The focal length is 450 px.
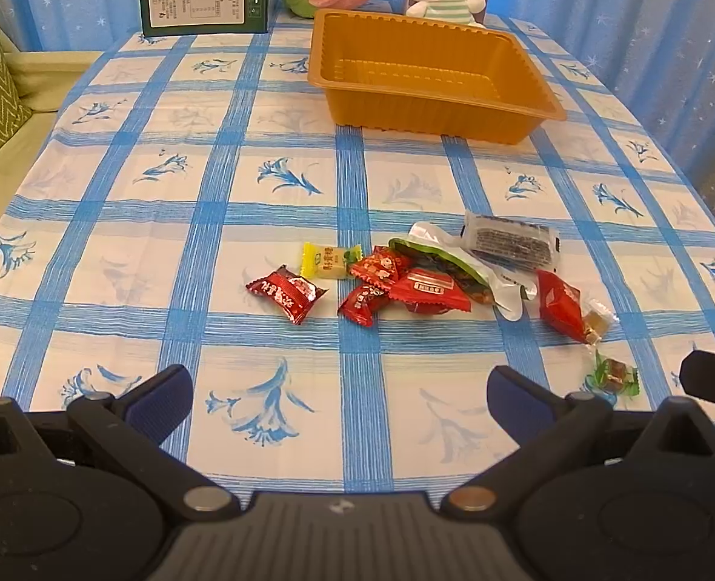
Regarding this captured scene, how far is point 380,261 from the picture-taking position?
1.057ft

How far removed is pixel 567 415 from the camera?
0.088m

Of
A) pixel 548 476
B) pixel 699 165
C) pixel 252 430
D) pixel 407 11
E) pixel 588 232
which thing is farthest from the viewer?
pixel 699 165

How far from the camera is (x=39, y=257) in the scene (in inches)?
12.14

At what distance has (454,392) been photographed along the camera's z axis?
288 mm

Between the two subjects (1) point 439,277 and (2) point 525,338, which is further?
(2) point 525,338

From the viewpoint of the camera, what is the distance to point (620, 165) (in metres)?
0.485

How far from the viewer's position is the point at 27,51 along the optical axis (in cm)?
100.2

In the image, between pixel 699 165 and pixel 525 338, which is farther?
pixel 699 165

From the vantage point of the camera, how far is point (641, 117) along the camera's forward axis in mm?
907

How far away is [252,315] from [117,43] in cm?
56.1

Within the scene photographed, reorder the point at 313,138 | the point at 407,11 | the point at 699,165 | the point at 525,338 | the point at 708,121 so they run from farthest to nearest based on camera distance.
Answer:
1. the point at 699,165
2. the point at 708,121
3. the point at 407,11
4. the point at 313,138
5. the point at 525,338

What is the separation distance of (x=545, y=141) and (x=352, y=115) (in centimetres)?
23.8

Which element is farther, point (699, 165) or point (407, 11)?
point (699, 165)

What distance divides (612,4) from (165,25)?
0.894m

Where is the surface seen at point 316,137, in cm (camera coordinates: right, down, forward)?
(-4.1, -15.5, 44.2)

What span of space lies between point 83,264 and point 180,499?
1.052 feet

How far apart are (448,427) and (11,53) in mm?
1501

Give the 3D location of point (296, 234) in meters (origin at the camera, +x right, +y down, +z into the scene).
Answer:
(-0.049, -0.045, 0.358)

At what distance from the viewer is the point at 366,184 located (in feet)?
1.326

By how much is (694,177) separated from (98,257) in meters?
1.409

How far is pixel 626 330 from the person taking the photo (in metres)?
0.330

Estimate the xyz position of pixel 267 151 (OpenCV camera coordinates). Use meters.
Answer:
(-0.087, -0.134, 0.418)
